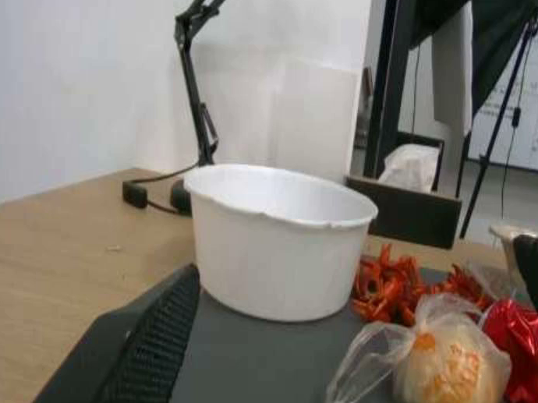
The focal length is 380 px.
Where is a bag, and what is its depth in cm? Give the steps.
Pixel: (451, 370)
Endpoints: (349, 346), (509, 370)
Apparent size = sqrt((509 - 349)^2 + (370 - 346)^2) = 162 px
Real size: about 12.4 cm
Depth = focal length * real size / apparent size = 380 * 12.4 / 162 = 29.1 cm
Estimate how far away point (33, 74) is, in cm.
83.3
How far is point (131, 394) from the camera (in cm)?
7.8
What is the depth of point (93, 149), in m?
0.86
